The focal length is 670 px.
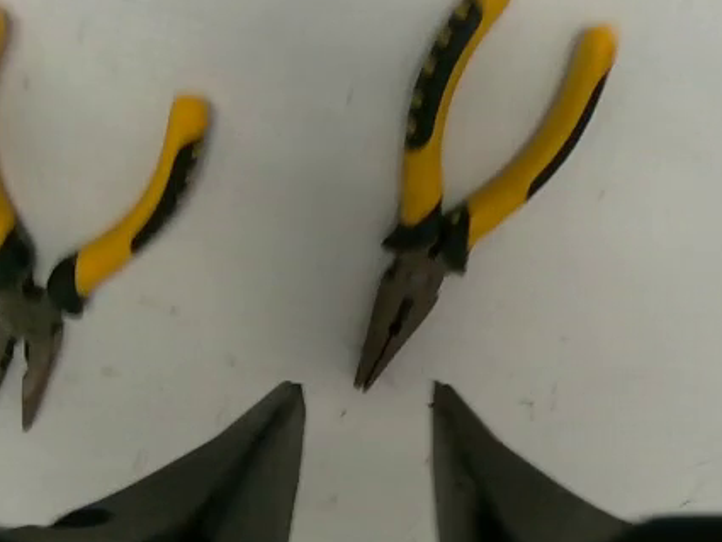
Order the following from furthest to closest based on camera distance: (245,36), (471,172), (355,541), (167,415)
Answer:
(355,541)
(167,415)
(471,172)
(245,36)

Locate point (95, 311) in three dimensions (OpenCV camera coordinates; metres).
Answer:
(-0.102, 0.016, 0.261)

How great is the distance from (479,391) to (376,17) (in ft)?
0.529

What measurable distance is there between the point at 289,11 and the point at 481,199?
0.087m

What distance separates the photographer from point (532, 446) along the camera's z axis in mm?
311

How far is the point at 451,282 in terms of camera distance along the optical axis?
0.862ft

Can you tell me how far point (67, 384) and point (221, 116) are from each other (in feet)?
0.440

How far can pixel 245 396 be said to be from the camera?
28.6 centimetres

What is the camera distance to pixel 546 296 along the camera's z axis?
26.9cm

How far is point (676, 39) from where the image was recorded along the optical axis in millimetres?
221

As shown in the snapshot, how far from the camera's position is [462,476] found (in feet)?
0.300

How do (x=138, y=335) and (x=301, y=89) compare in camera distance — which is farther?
(x=138, y=335)

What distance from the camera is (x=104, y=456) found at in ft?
0.981

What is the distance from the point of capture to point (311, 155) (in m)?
0.234

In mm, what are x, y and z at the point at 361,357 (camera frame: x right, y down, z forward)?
(0, 37, 279)

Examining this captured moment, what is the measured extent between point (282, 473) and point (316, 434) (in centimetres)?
17.8

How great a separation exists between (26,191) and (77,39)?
56 millimetres

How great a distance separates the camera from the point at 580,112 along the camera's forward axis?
21.6cm

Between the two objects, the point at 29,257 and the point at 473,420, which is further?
the point at 29,257

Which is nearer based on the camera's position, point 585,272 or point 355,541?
point 585,272

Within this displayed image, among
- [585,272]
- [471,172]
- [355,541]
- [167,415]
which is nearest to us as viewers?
[471,172]

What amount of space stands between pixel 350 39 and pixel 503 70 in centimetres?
5.1

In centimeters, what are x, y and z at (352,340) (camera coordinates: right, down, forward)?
(-0.3, 2.9, 27.4)
